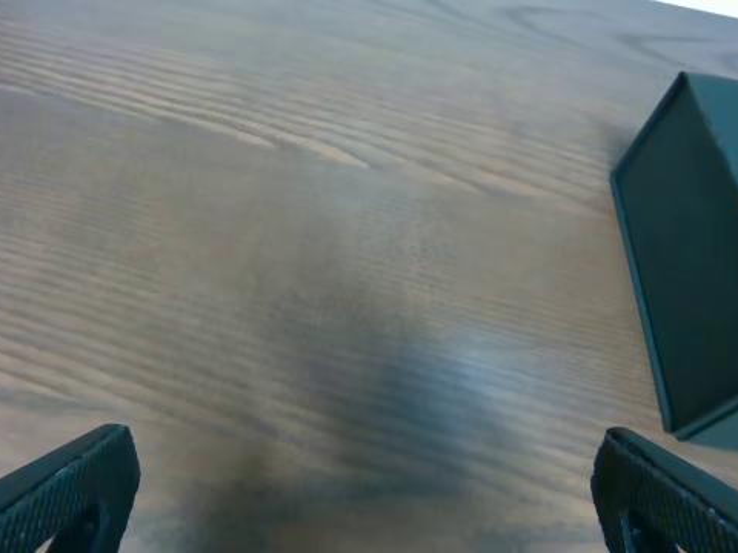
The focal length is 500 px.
- the box at 732,174 depth along approach from the gripper tips: 149 millimeters
- end effector lateral offset to the box at 732,174: Right 166 millimeters
- Aim at the box at 732,174 image vertical direction: Up
